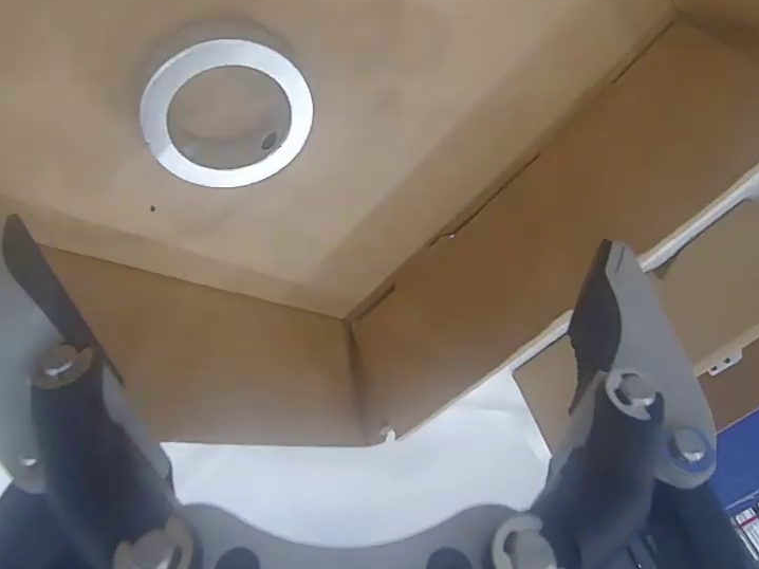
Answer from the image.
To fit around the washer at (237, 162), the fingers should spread 4.7 cm.
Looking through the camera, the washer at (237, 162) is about 16.2 cm away.
